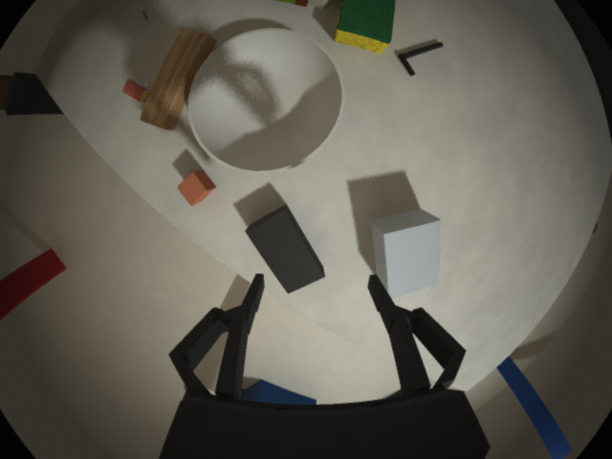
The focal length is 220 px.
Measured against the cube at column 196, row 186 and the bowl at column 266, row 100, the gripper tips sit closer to the cube.
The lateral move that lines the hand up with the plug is 22cm to the left.
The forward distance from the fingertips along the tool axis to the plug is 9cm.
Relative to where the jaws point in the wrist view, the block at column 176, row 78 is 19cm up.
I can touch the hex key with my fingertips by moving 12cm to the right, 23cm up and 9cm forward.
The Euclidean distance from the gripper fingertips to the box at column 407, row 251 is 11cm.
